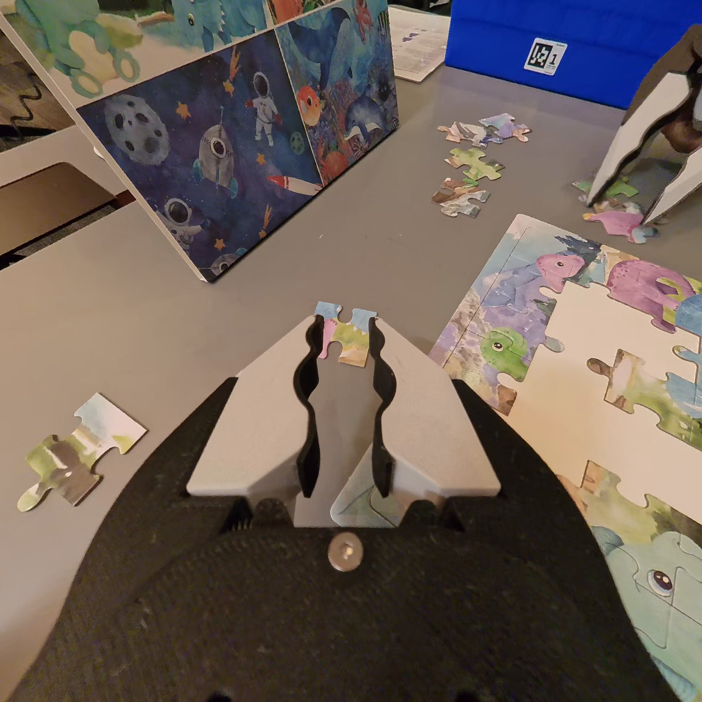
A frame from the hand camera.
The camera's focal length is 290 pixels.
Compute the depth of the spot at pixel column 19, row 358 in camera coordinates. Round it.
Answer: 20 cm
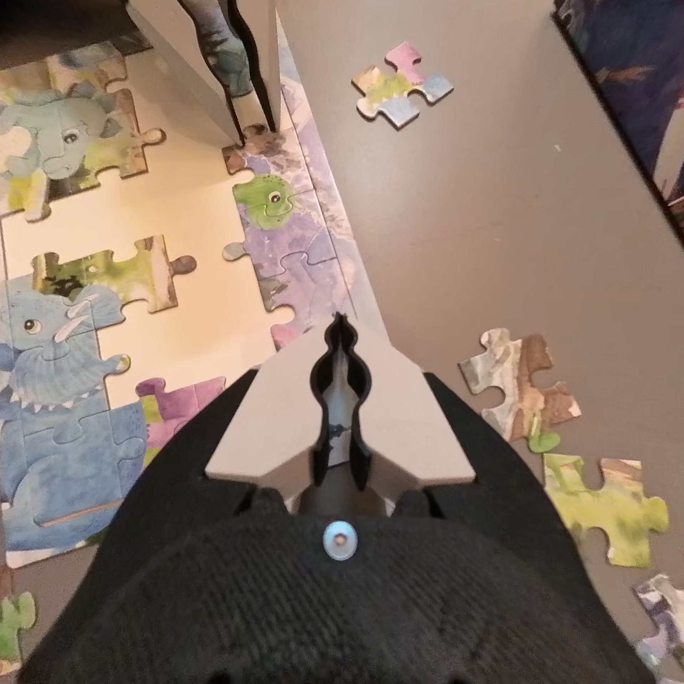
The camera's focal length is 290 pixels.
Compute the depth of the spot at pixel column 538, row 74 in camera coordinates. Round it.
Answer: 18 cm
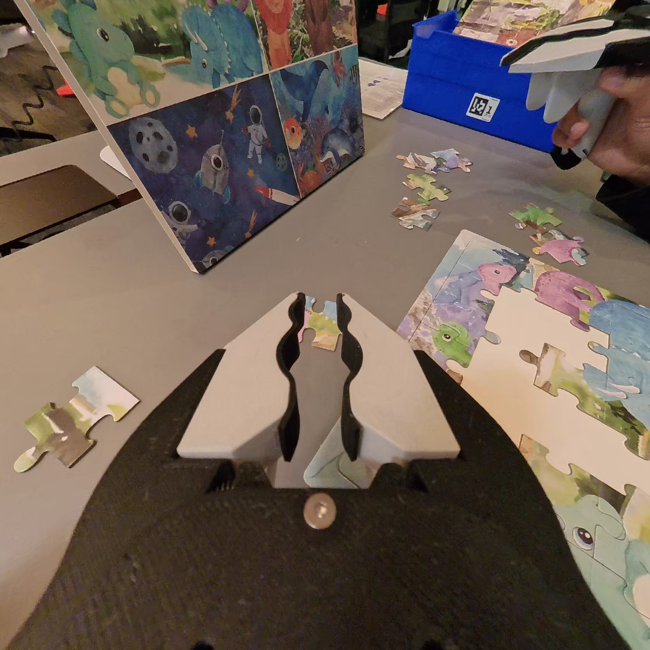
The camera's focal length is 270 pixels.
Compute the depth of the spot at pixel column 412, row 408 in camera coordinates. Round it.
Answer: 8 cm
